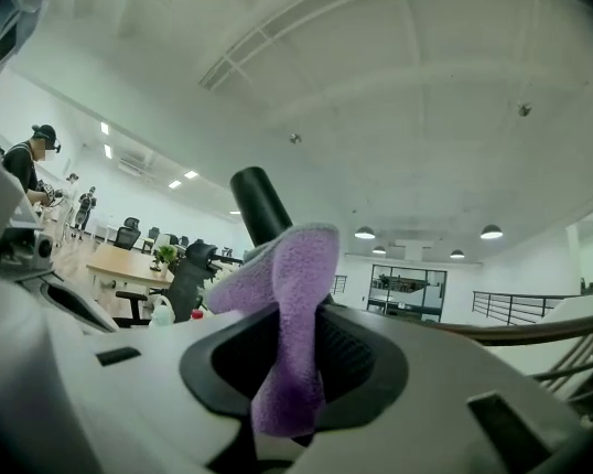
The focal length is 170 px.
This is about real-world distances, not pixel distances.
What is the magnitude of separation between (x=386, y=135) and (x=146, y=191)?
7.39m

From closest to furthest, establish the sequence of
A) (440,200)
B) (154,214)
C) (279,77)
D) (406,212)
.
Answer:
1. (279,77)
2. (440,200)
3. (406,212)
4. (154,214)

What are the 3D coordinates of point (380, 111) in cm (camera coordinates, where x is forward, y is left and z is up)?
(198.8, -132.2, 191.6)

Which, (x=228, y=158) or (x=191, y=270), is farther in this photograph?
(x=228, y=158)

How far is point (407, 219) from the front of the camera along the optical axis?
4.64 metres

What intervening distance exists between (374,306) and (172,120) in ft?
27.02

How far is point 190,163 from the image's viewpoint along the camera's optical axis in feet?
6.94

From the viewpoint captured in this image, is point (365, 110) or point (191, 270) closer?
point (191, 270)

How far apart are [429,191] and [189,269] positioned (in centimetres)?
476.2

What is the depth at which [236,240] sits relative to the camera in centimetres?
722.2

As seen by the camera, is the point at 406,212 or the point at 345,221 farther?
the point at 345,221

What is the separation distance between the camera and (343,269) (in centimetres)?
725.4

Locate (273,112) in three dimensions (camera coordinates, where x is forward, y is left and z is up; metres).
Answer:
(2.369, 0.392, 2.108)

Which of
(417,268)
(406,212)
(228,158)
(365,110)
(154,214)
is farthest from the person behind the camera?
(417,268)

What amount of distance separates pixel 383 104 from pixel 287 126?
1.65 meters

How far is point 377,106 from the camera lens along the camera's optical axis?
6.291 ft

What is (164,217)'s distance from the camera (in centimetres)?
534.8

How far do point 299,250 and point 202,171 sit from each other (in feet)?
9.37

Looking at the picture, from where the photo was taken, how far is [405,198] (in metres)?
3.77

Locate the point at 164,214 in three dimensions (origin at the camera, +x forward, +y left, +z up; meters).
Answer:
(5.329, 5.039, 0.769)

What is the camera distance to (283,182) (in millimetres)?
3509

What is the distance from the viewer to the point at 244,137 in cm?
255.8

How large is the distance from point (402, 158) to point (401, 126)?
0.75 meters
